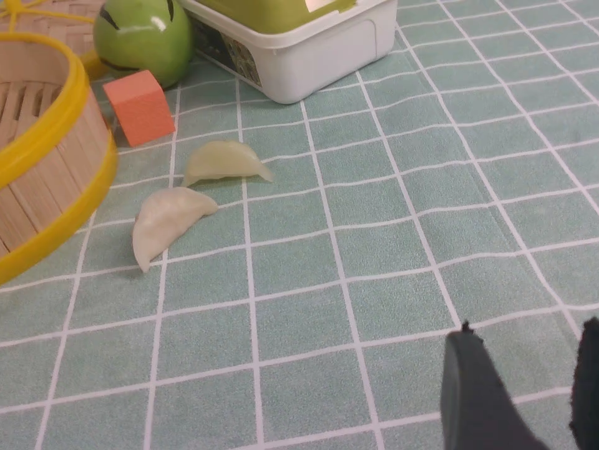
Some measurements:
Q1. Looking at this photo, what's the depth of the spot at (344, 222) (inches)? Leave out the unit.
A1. 12.9

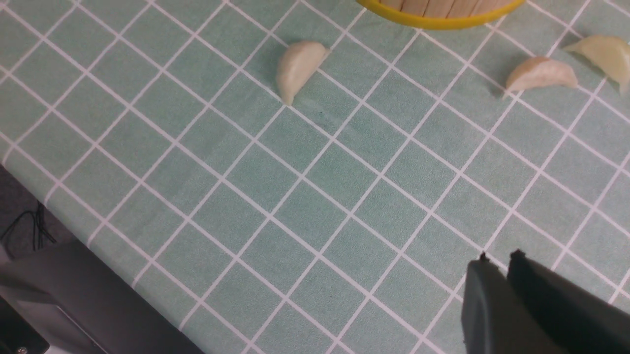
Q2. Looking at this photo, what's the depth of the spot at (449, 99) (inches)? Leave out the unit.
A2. 14.5

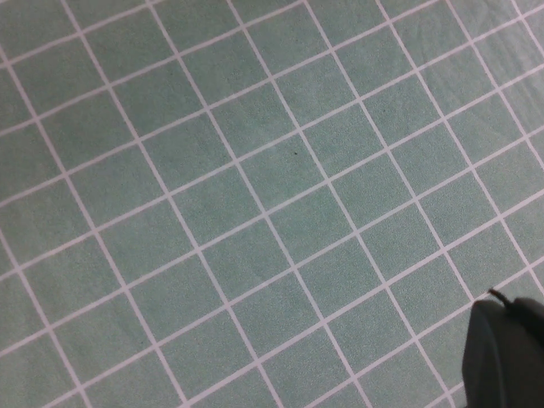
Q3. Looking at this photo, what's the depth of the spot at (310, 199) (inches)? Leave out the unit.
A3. 13.7

